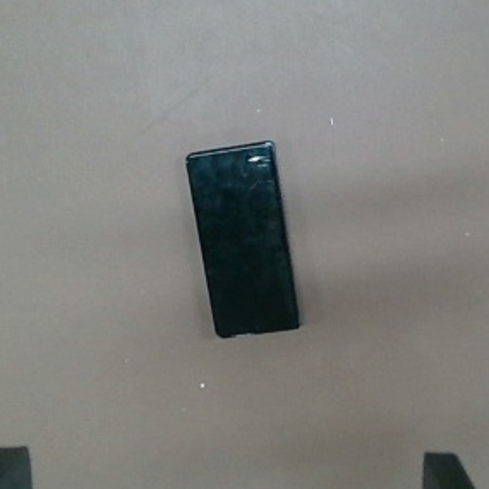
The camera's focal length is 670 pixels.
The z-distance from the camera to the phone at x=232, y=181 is 53.7 cm.
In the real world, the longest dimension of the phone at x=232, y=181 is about 15.7 cm.
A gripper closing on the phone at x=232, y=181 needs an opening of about 6.9 cm.
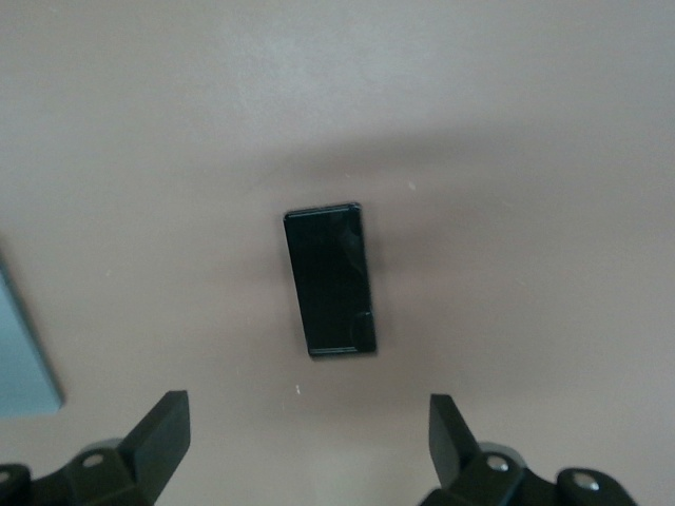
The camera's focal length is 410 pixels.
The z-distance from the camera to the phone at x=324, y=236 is 38.0 cm.
